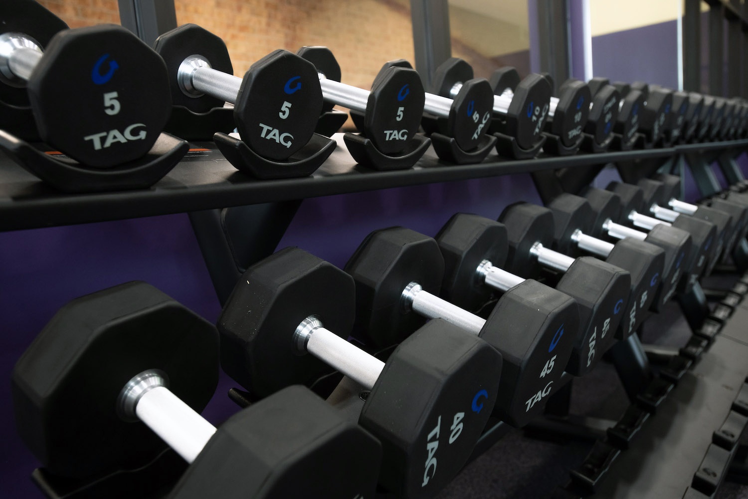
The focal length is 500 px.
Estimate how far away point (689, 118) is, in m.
1.952
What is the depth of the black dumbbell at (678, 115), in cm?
174.3
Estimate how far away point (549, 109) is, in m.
1.180
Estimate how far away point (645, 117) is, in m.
1.606
